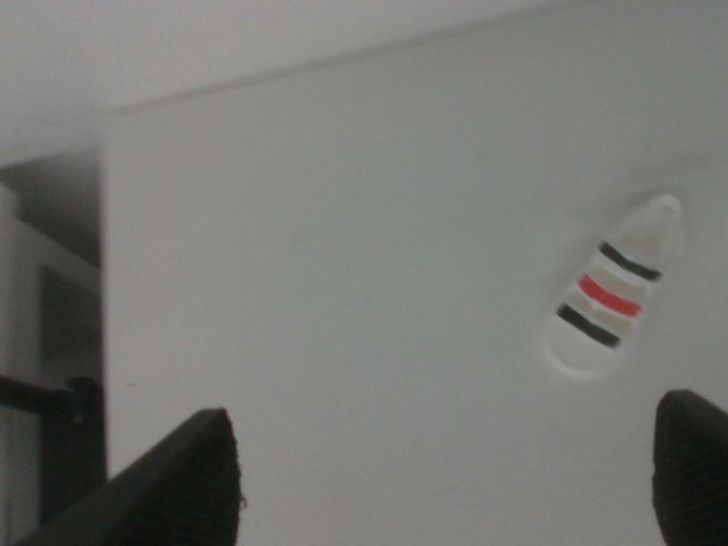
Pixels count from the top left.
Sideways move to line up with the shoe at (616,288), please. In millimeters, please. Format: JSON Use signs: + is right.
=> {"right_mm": 113}
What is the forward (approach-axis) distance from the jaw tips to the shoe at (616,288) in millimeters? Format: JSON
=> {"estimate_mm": 293}
